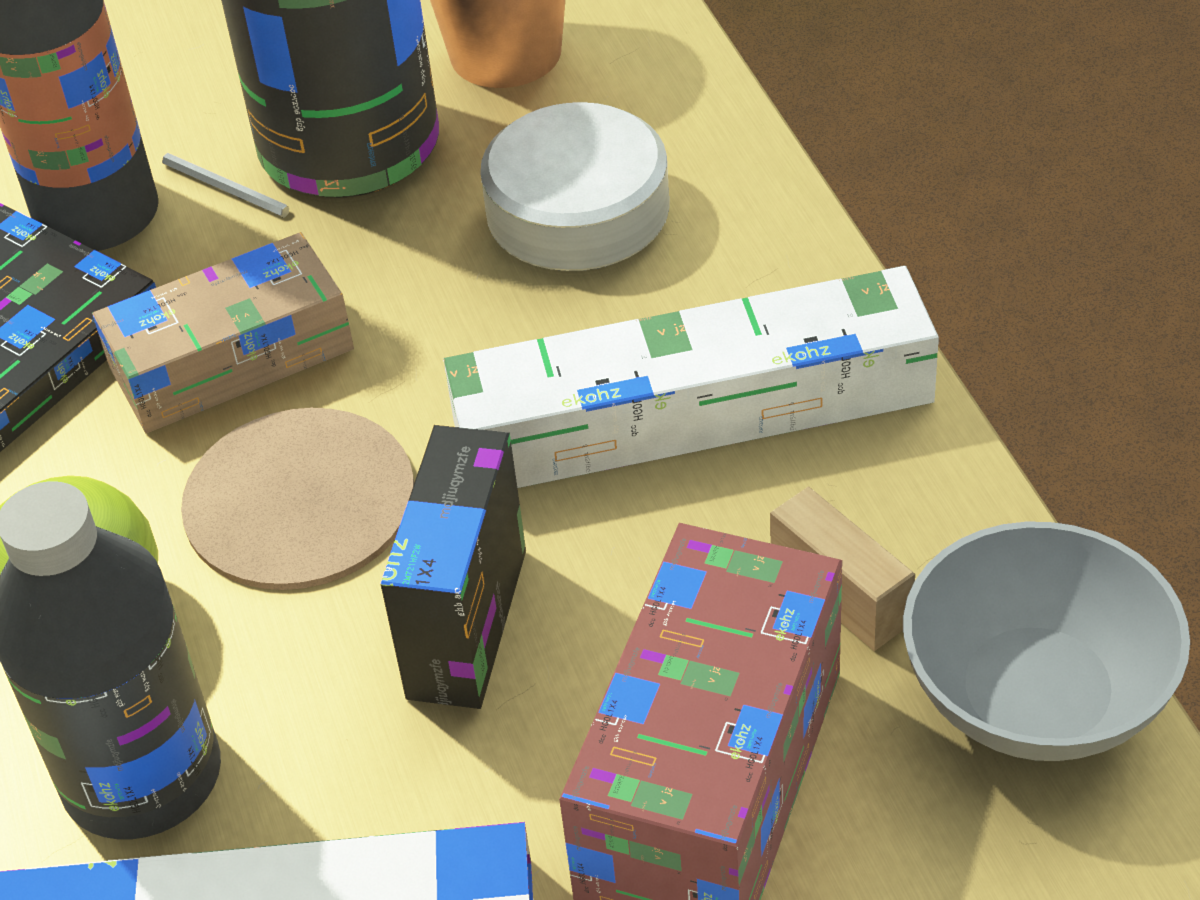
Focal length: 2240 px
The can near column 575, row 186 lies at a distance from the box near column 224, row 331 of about 6.7 inches.
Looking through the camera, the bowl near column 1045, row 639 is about 33.7 inches away.
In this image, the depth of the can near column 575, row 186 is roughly 39.5 inches.
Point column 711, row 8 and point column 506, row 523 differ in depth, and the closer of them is point column 506, row 523.
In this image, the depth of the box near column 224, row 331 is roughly 37.6 inches.
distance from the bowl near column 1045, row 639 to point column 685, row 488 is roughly 6.4 inches
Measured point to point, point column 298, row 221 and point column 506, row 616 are 10.4 inches apart.
